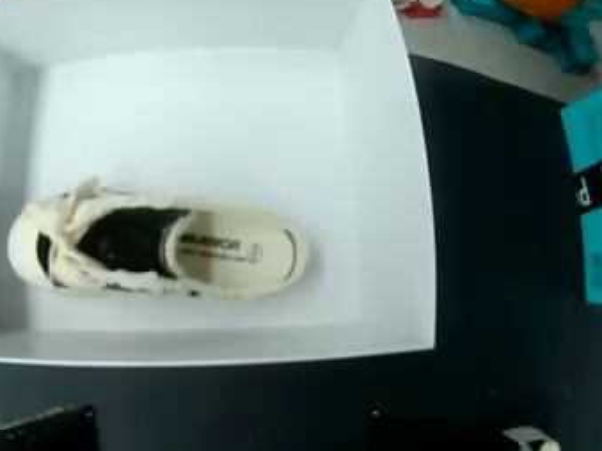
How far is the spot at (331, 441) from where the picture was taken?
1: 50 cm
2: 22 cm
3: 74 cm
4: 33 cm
4
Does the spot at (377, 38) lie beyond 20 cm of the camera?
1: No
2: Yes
2
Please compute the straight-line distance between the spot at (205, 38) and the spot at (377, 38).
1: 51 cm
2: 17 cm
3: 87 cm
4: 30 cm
2
